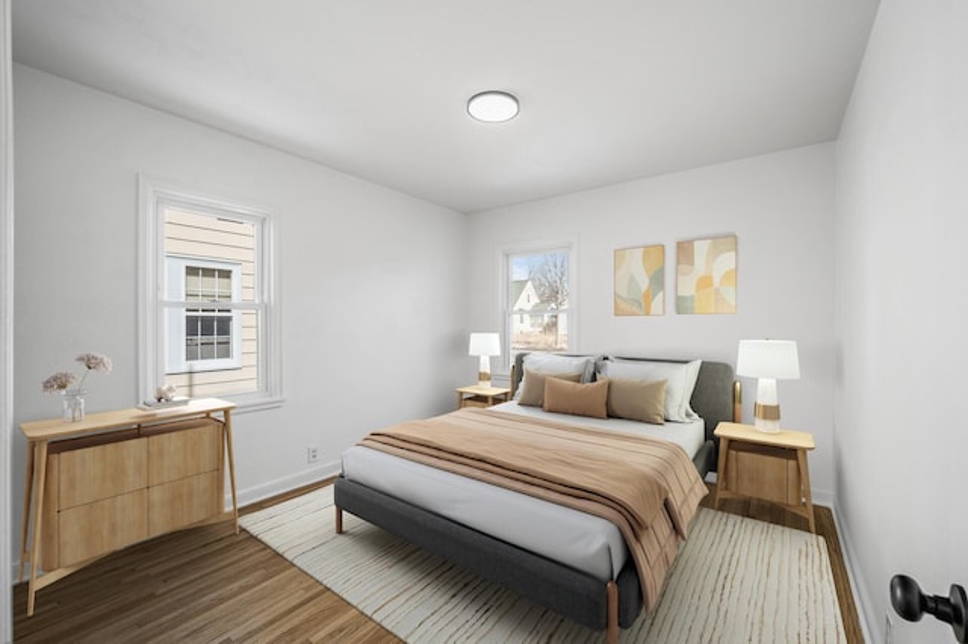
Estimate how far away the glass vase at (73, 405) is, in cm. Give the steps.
Opposite edges: (73, 389), (73, 421)
True size ≈ 17.4 cm
Apparent size = 421 − 389 = 32 px
Focal length ≈ 420 px
Depth = focal length × true size ÷ apparent size = 420 × 17.4 ÷ 32 = 228.4 cm
